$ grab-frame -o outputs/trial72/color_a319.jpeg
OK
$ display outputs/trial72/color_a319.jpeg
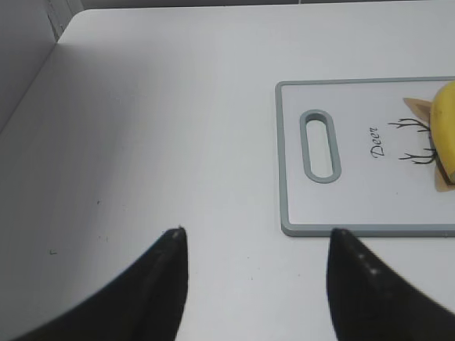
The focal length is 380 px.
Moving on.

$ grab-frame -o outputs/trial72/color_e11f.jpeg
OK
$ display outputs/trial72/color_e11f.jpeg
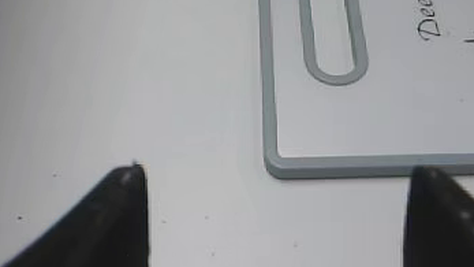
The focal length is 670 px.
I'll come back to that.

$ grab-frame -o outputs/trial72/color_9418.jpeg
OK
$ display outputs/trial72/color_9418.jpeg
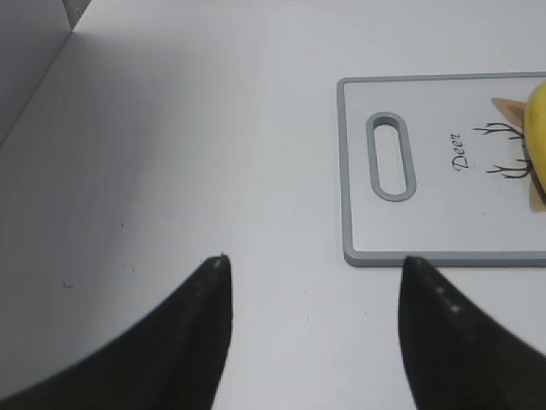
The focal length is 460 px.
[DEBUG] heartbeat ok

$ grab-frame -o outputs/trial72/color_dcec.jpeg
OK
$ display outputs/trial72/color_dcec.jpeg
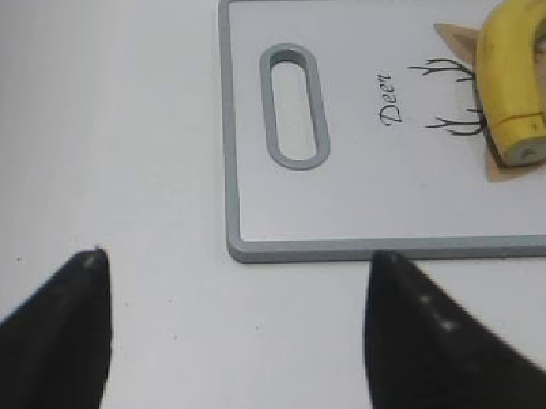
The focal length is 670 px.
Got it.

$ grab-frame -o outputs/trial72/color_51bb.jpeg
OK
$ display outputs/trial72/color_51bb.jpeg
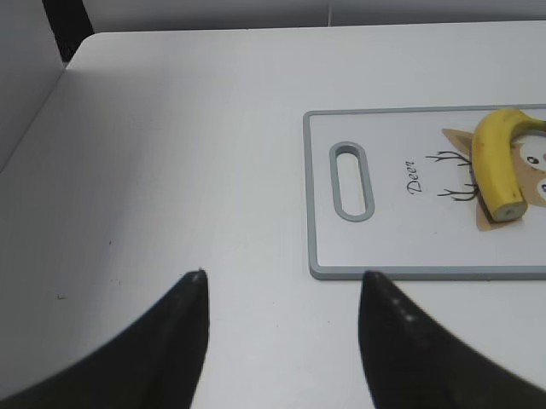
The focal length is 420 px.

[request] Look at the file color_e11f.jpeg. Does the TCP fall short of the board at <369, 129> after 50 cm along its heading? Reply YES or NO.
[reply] NO
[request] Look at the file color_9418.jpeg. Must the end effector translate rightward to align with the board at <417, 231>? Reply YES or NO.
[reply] YES
